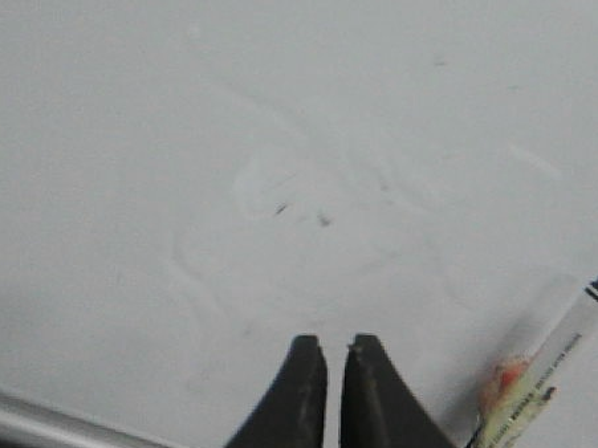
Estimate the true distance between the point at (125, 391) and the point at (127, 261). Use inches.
My estimate is 2.4 inches.

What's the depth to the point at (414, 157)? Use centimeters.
25.4 centimeters, roughly.

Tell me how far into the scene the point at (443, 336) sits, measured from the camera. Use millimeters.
Roughly 288 millimeters.

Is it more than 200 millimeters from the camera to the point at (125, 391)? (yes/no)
yes

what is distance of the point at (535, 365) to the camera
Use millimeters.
It's 275 millimeters away.

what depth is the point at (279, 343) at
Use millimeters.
Close to 283 millimeters.

